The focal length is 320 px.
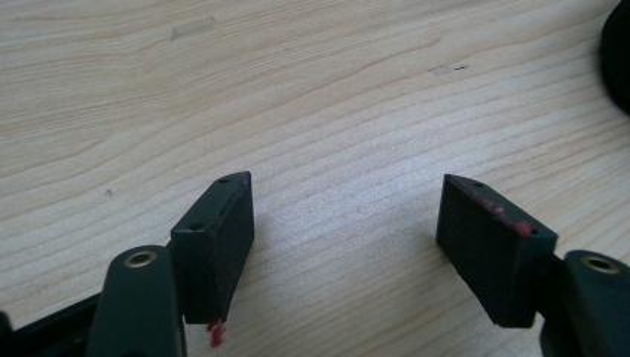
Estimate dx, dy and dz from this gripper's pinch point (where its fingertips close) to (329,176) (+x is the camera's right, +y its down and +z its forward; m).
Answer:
(-0.005, -0.007, 0.007)

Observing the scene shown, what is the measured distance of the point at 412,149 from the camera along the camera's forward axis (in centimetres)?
12.5

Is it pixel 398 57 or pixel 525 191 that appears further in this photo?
pixel 398 57

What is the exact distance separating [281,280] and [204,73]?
99 millimetres

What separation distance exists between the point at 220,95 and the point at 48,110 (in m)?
0.071

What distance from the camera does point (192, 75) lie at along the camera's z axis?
14.4 centimetres

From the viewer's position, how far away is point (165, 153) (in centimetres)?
12.3

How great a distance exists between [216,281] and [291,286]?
0.038m

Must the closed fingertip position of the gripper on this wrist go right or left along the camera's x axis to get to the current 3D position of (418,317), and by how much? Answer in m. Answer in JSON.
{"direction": "right", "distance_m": 0.021}

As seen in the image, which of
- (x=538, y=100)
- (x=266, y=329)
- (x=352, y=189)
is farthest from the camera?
(x=538, y=100)

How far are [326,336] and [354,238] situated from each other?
0.031 metres

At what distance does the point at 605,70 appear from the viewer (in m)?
0.149

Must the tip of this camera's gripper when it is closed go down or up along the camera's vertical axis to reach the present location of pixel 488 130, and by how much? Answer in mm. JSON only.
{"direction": "up", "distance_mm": 26}

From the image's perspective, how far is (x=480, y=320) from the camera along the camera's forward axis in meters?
0.095

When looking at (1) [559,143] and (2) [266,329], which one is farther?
(1) [559,143]

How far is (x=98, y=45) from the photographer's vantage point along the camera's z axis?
153 millimetres

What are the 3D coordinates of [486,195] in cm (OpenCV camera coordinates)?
(4.1, 0.4, 7.6)

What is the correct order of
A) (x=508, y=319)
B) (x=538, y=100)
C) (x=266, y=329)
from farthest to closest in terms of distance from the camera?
(x=538, y=100) > (x=266, y=329) > (x=508, y=319)

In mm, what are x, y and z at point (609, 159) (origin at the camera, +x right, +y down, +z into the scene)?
(115, -8, 124)

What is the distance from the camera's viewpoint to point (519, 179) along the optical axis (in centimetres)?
11.9

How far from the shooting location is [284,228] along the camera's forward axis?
109 mm

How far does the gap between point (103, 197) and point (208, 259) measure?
0.242ft

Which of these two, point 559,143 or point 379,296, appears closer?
point 379,296

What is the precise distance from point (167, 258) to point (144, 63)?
120 millimetres

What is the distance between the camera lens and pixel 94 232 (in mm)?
107

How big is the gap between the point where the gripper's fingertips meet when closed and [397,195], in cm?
2.0

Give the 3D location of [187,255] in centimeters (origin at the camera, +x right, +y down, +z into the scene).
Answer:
(-2.6, 1.5, 6.4)
